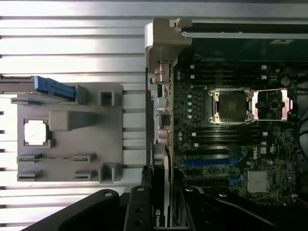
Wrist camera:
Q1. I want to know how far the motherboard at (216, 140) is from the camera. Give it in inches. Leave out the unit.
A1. 15.5

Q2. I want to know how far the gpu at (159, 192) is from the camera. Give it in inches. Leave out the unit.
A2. 5.2

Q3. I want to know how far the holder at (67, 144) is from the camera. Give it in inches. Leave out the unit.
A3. 15.6

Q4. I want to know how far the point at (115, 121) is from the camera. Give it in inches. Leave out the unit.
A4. 15.8

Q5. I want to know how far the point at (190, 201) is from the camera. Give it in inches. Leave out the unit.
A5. 3.6

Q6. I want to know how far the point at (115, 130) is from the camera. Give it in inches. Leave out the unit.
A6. 15.8

